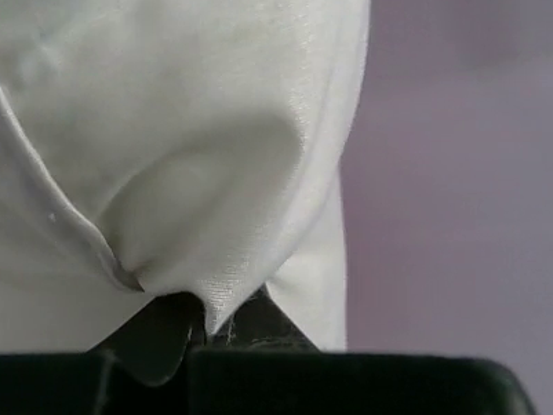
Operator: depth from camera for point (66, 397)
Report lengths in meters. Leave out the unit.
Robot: 0.035
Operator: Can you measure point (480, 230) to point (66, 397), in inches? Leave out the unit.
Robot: 31.6
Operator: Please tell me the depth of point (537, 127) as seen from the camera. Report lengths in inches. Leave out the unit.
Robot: 30.3
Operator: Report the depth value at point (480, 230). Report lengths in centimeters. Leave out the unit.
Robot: 78.0
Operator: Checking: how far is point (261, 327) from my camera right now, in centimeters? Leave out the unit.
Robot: 9.1
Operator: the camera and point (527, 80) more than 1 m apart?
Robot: Nope
